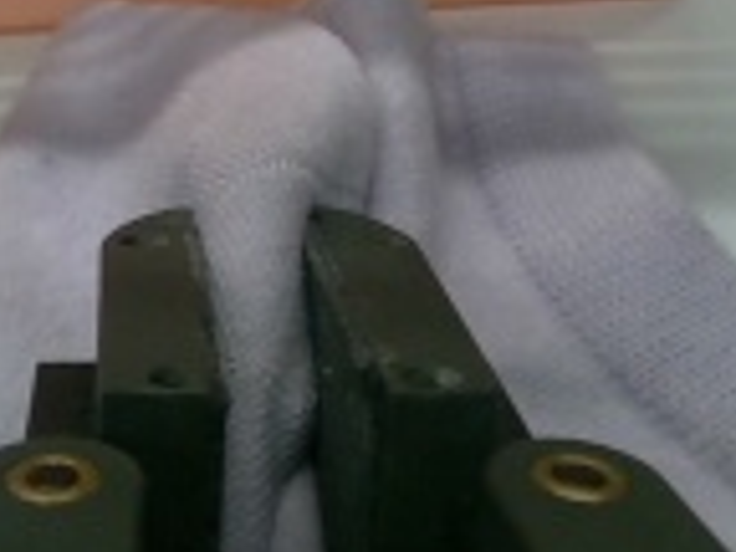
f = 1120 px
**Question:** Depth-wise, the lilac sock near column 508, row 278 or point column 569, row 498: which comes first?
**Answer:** point column 569, row 498

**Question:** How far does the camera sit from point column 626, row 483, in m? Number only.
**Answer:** 0.071

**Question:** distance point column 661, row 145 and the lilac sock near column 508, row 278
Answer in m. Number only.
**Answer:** 0.039

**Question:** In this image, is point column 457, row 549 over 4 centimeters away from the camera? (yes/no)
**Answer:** yes

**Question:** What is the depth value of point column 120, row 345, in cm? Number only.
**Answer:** 7.5

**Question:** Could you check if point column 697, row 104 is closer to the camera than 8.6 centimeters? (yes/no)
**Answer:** no

